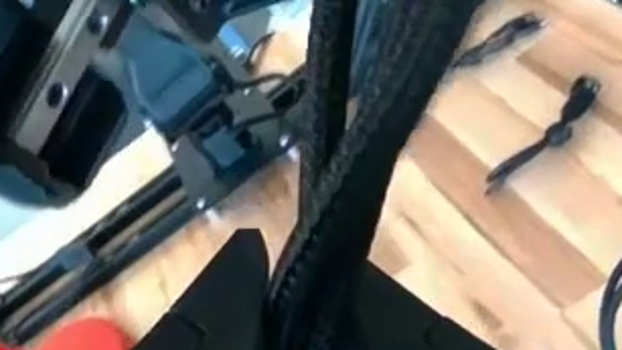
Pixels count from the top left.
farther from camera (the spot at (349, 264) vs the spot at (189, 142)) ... The spot at (189, 142).
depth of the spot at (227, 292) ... 8.0 centimetres.
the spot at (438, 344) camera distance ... 7.0 centimetres.
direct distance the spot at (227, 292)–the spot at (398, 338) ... 2.2 centimetres.
